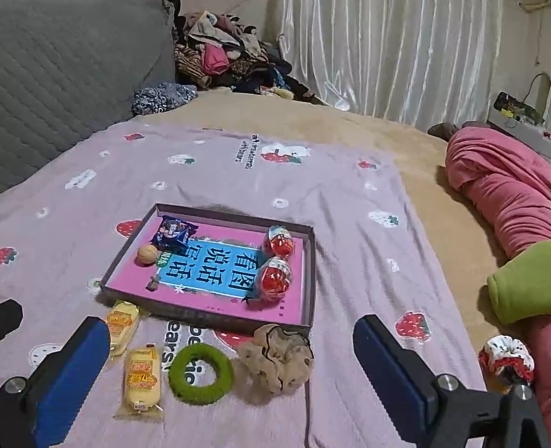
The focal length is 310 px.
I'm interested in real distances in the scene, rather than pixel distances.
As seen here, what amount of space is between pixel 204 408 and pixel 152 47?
1614 millimetres

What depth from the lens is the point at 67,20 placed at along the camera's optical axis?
2.351ft

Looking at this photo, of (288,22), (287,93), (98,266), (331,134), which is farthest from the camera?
(288,22)

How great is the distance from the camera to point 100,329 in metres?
0.10

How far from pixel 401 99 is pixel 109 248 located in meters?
2.71

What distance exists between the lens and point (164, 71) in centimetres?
148.2

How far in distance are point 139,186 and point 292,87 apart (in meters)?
1.82

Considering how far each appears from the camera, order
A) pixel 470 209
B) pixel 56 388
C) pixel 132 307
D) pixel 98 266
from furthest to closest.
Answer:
1. pixel 470 209
2. pixel 98 266
3. pixel 132 307
4. pixel 56 388

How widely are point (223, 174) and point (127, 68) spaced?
0.87m

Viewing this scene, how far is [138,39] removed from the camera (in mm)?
1181

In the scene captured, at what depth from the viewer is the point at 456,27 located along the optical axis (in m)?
2.03

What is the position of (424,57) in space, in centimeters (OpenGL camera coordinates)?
(138.0, 147.2, -223.4)

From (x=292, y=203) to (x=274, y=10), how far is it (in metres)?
2.37

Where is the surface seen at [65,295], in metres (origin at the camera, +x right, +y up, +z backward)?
(-0.312, -0.108, -0.375)

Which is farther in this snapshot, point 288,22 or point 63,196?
point 288,22

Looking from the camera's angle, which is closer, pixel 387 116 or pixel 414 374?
pixel 414 374

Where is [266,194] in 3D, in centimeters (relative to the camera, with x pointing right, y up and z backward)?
(-1.9, 6.5, -68.1)

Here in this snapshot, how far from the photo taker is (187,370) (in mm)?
329

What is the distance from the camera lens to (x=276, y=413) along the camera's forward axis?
294 millimetres

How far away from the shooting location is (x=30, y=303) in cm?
33.9

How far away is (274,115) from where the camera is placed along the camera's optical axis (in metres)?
1.31

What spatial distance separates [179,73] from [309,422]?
1881mm
